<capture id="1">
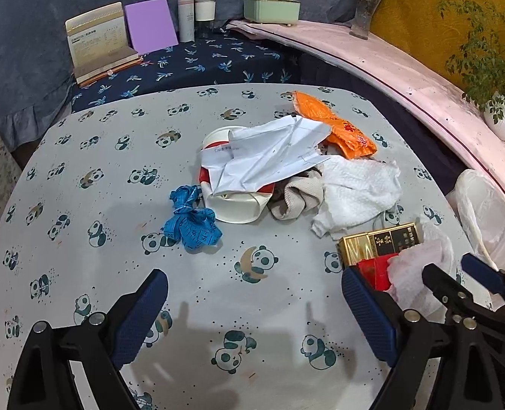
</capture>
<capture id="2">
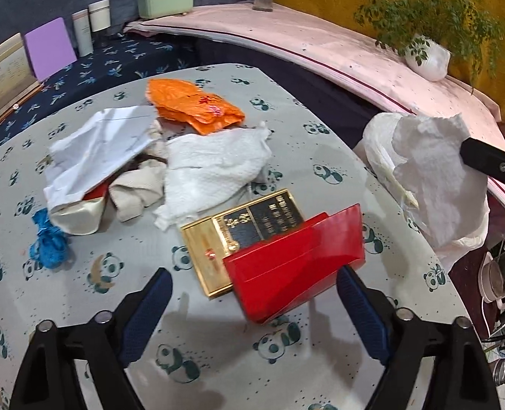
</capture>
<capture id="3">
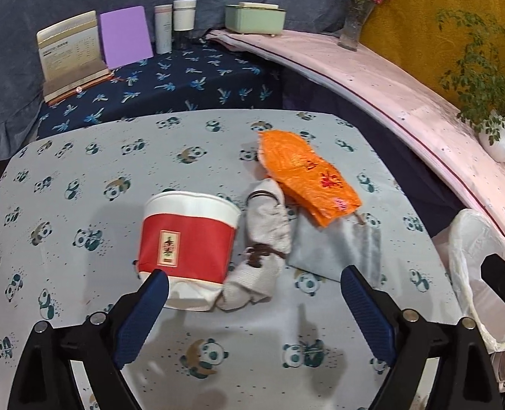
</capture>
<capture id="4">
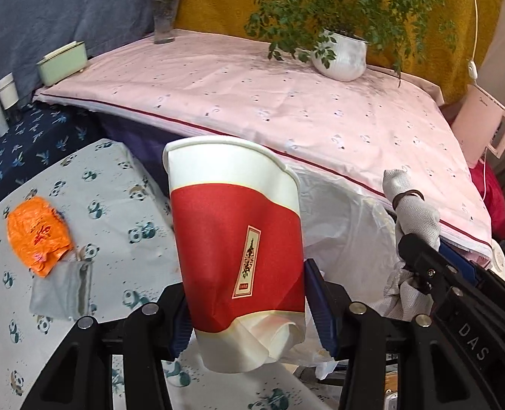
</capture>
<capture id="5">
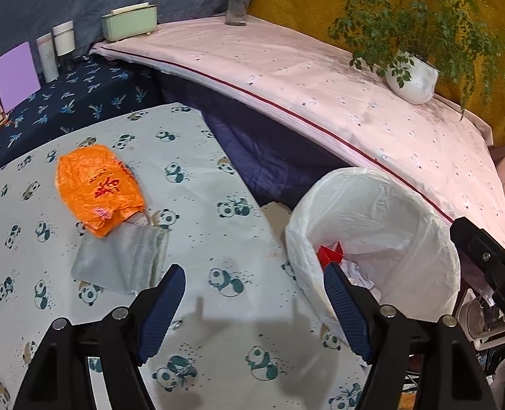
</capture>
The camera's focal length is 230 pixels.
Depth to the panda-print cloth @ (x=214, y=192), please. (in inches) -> 10 inches
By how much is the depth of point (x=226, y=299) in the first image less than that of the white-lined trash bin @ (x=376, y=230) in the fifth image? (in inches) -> 7 inches
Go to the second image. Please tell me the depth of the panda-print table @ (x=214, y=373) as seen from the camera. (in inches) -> 5 inches
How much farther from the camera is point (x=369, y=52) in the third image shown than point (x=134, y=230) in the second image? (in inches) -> 26 inches
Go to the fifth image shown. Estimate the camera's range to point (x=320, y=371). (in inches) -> 6 inches
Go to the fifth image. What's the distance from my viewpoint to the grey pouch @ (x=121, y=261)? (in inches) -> 7 inches
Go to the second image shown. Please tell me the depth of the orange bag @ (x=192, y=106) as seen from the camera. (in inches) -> 9 inches
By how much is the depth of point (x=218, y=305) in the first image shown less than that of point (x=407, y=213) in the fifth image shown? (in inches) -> 5 inches
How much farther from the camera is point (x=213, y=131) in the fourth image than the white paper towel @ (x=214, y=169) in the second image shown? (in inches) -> 6 inches
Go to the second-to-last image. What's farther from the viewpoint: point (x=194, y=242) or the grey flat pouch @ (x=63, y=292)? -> The grey flat pouch @ (x=63, y=292)
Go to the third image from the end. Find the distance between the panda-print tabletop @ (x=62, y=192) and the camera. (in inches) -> 9 inches
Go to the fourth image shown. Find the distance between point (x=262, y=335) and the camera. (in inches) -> 3 inches
